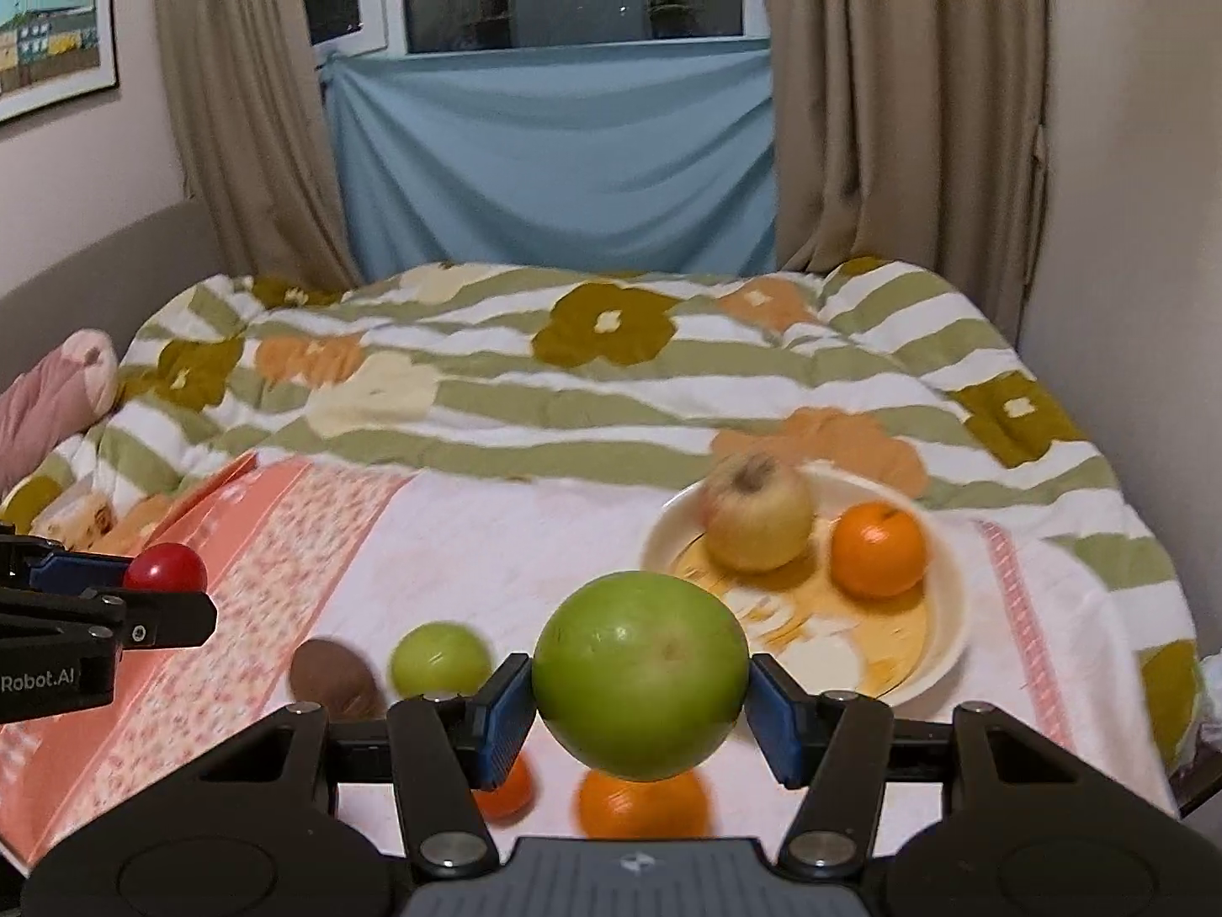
> Taking horizontal pixel position as a number rising toward the right, does the green apple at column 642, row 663 score lower than the large orange at column 876, row 552?
Yes.
> In this frame rotated by 180 degrees, is the green apple to the right or left of the large orange at column 876, row 552?
Right.
